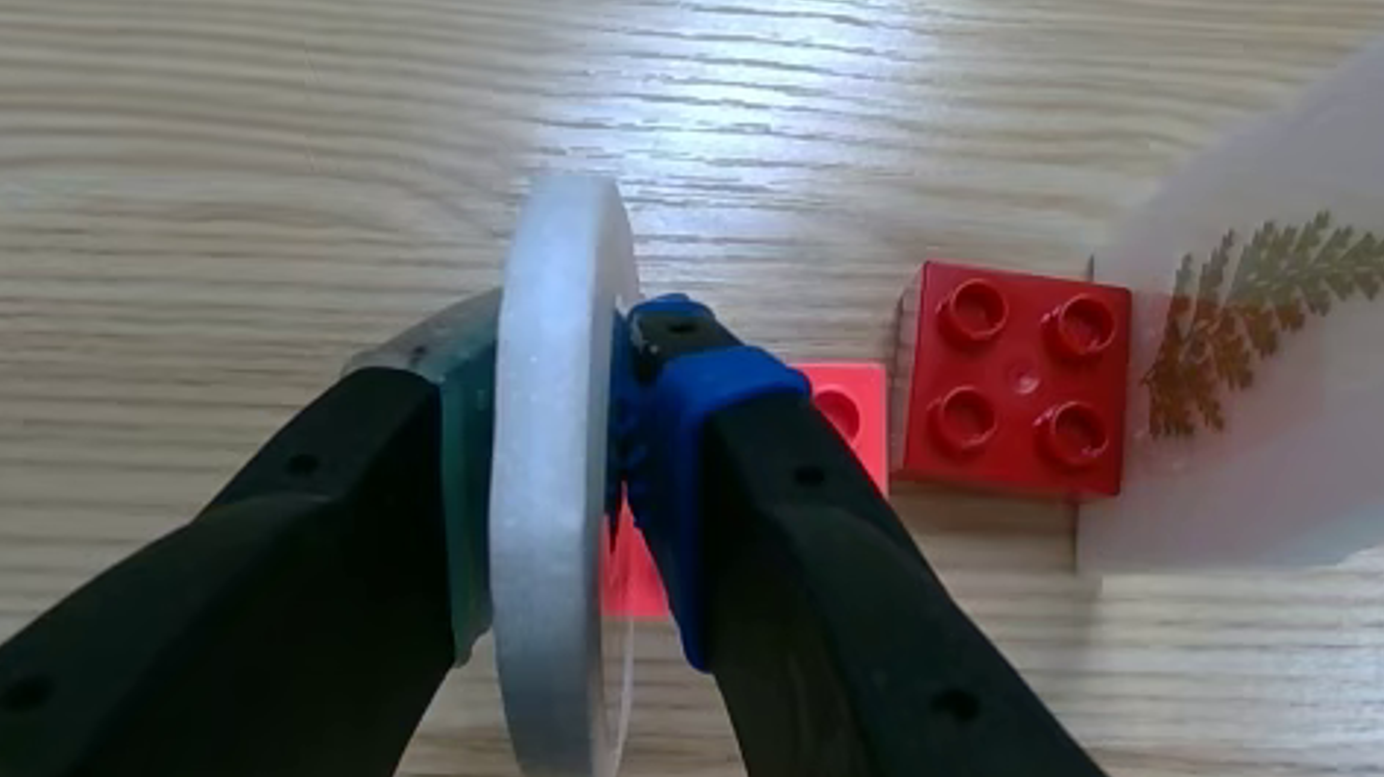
Prompt: If a robot misplaced the red brick at (1016, 382) onto the fern sprig's location, which direction in the image fixes it, left or right?
Response: left

Prompt: If the red brick at (1016, 382) were nudged slightly to the right in the image, would the gap between it and the white disc in the photo shrink?
Response: no

Prompt: Suppose the white disc leans over sideways onto the fern sprig. Which side of the white disc should be propped, left or right, camera's view?
Response: right

